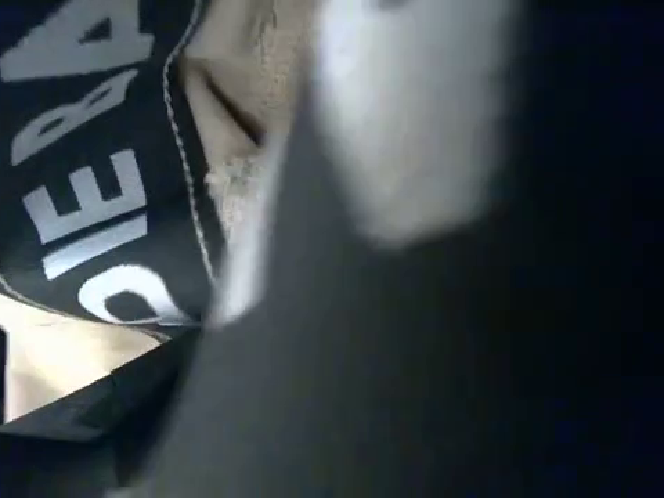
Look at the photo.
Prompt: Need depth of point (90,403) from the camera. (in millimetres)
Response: 59mm.

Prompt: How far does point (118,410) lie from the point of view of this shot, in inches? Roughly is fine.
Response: 2in.

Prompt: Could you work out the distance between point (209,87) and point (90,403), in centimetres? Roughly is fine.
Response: 9cm.

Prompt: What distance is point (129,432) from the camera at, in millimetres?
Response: 60mm.

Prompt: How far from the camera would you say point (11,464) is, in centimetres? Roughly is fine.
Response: 4cm.

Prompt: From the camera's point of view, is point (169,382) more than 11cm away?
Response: No.

